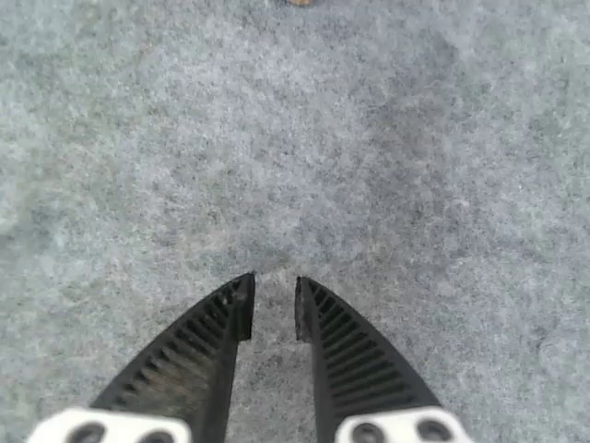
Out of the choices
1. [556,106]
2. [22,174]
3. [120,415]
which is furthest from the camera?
[556,106]

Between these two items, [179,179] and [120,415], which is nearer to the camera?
[120,415]

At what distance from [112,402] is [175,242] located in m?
0.067

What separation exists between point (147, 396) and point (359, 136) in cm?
11.1

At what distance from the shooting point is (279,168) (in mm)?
147

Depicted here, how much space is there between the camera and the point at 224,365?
92 mm

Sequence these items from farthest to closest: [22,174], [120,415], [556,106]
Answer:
[556,106]
[22,174]
[120,415]

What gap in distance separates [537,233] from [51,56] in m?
0.186

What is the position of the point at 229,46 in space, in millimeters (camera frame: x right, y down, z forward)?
(-27, -63, 149)

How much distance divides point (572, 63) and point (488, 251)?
92 mm

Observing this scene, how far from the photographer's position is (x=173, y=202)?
0.456ft

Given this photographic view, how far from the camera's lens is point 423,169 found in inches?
6.19

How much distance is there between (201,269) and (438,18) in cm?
13.4

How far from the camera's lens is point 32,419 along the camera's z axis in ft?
0.404

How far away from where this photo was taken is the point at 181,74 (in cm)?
14.5

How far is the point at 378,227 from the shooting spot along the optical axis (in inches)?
5.95

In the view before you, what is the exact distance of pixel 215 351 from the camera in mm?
93

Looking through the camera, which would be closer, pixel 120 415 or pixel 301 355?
pixel 120 415

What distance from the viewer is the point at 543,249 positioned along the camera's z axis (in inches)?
6.40

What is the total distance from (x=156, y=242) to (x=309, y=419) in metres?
0.077

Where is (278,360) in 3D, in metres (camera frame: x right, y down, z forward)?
(-0.008, 0.046, 0.139)

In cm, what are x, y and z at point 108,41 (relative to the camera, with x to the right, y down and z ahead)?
(-6.6, -6.1, 14.1)
